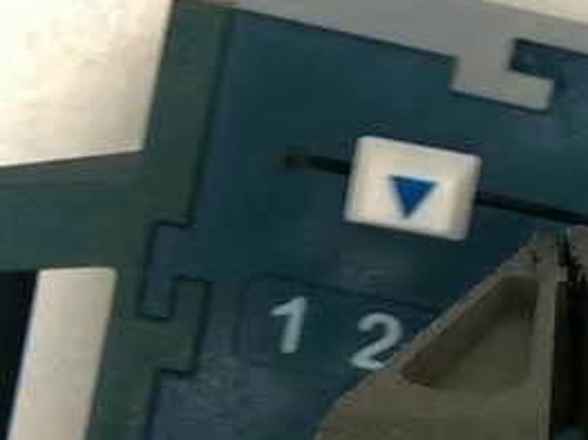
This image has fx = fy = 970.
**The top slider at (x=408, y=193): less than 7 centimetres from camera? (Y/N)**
N

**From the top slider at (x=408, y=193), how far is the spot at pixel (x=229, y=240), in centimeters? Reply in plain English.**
Measured in 3D, the distance from the top slider at (x=408, y=193) to the spot at pixel (x=229, y=240) is 3.1 centimetres.

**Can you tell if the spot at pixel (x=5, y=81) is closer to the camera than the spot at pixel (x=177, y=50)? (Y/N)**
N

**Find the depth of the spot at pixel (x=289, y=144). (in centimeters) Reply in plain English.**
The camera's distance to the spot at pixel (x=289, y=144) comes out to 16.3 centimetres.

